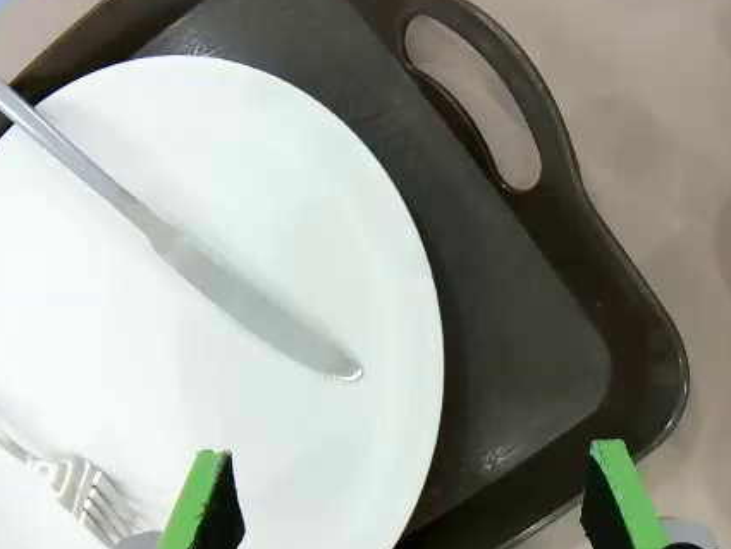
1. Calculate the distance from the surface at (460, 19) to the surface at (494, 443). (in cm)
16.5 cm
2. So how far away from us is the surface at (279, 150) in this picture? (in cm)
23.9 cm
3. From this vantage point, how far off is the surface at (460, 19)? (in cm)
22.9 cm
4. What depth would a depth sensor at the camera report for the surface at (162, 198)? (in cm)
25.2 cm
